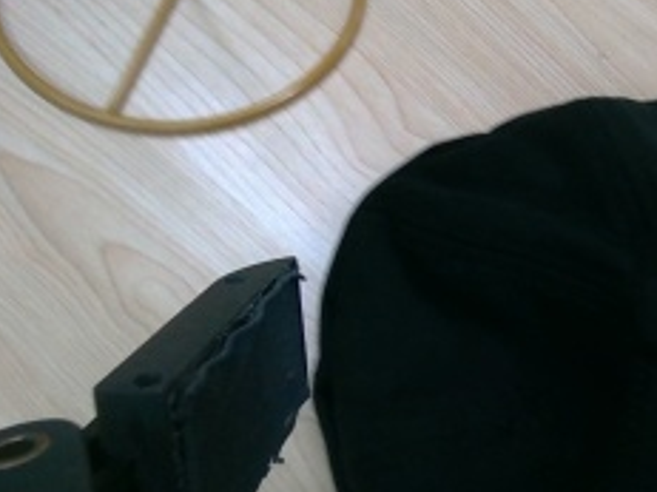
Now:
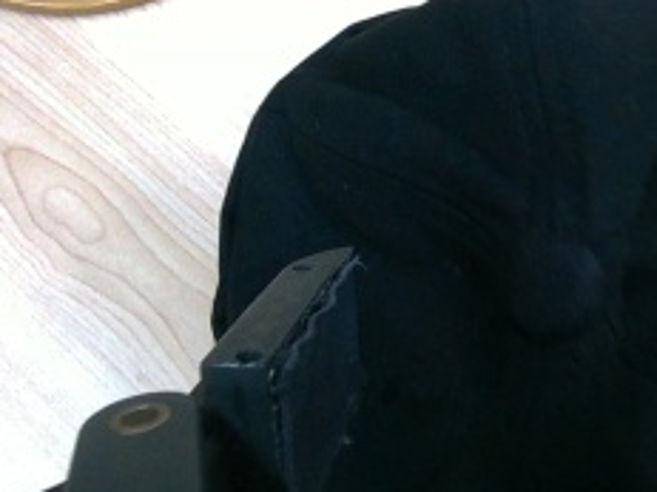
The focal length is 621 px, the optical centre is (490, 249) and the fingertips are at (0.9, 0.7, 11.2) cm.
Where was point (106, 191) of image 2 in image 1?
[193, 283]
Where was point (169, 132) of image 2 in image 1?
[252, 232]
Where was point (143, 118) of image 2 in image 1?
[230, 220]
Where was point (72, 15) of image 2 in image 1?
[171, 136]
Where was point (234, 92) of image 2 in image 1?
[309, 202]
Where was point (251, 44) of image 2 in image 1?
[324, 162]
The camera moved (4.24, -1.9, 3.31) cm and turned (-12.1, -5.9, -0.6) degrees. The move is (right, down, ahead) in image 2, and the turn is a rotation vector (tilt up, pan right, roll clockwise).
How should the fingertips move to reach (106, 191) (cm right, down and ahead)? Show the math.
Match in image 1: (193, 283)
Lens distortion: small
Corrected for the turn = (193, 283) rotated by (12.1, 5.9, 0.6) degrees = (266, 150)
Shift in x = 266 - 106 = 160 px
Pixels from centre = 266 - 490 = -224 px
Depth = (focal length * move right - pixels from centre * move ahead) / shift = (621 * 4.24 - (-224) * 3.31) / 160 = (2633.04 - (-741.44)) / 160 = 3374.48 / 160 = 21.1 cm
Right of the camera: about -13.2 cm
Down from the camera: about -2.0 cm
From the fingertips = (right, down, depth) - fingertips = (-13.2, -2.0, 21.1) - (0.9, 0.7, 11.2) = (-14.1, -2.7, 9.9) cm
Would the fingertips close on that exact spot? no
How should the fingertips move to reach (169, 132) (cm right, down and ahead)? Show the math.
Match in image 1: (252, 232)
Lens distortion: small
Corrected for the turn = (252, 232) rotated by (12.1, 5.9, 0.6) degrees = (318, 99)
Shift in x = 318 - 169 = 149 px
Pixels from centre = 318 - 490 = -172 px
Depth = (focal length * move right - pixels from centre * move ahead) / shift = (621 * 4.24 - (-172) * 3.31) / 149 = (2633.04 - (-569.32)) / 149 = 3202.36 / 149 = 21.5 cm
Right of the camera = (x - centre x) * depth / focal length = (169 - 490) * 21.5 / 621 = -11.1 cm
Down from the camera = (y - centre y) * depth / focal length = (132 - 249) * 21.5 / 621 = -4.1 cm
From the fingertips = (right, down, depth) - fingertips = (-11.1, -4.1, 21.5) - (0.9, 0.7, 11.2) = (-12.0, -4.8, 10.3) cm
Would the fingertips close on that exact spot? no
